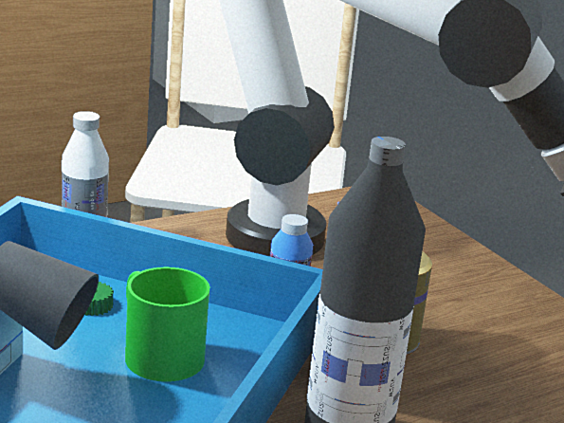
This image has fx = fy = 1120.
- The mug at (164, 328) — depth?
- 1.13 m
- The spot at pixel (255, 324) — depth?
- 1.28 m
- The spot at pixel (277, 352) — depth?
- 1.09 m
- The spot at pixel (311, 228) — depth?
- 1.45 m
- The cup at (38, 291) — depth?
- 1.07 m
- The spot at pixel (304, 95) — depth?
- 1.40 m
